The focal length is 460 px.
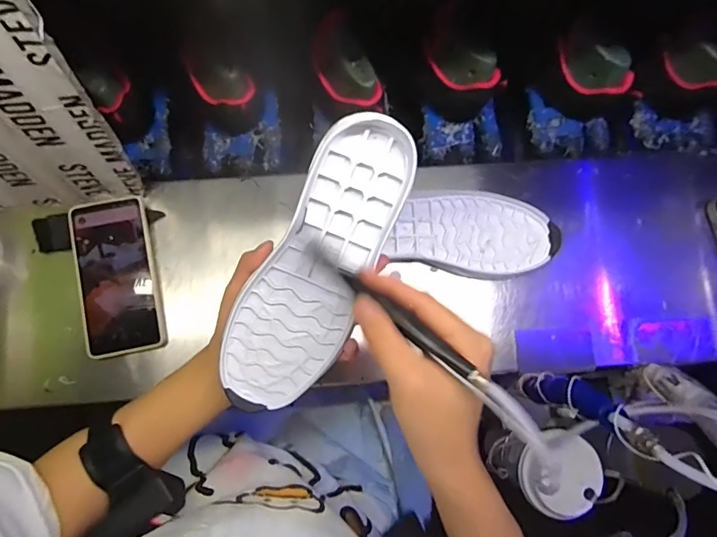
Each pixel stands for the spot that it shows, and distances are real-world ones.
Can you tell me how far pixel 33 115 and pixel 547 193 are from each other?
0.533m

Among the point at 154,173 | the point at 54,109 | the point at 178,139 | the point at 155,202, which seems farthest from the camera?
the point at 178,139

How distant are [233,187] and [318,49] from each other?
0.191 meters

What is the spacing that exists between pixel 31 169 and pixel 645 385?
27.13 inches

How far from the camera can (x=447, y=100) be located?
0.594m

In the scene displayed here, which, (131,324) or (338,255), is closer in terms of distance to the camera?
(338,255)

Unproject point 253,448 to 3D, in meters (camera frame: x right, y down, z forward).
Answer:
(-0.110, 0.188, 0.471)

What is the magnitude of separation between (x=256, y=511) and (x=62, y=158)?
14.56 inches

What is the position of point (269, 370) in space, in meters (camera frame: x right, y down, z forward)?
(-0.073, 0.084, 0.371)

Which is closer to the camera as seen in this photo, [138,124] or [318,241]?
[318,241]

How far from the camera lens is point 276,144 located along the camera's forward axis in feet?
1.879

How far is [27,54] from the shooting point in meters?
0.306

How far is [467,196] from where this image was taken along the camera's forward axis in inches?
21.44

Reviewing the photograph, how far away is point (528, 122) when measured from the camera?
2.073 ft

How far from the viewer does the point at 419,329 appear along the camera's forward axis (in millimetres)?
288

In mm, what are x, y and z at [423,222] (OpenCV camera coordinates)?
(73, -52, 530)

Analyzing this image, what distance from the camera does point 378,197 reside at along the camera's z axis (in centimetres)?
35.7

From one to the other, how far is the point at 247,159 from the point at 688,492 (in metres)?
0.627

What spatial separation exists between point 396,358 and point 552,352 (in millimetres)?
315

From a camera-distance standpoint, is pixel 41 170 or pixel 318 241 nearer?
pixel 318 241

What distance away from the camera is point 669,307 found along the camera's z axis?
21.76 inches

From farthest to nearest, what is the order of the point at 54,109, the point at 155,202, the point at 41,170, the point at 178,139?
the point at 178,139 → the point at 155,202 → the point at 41,170 → the point at 54,109

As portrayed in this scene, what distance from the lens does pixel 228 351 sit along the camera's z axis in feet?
1.198
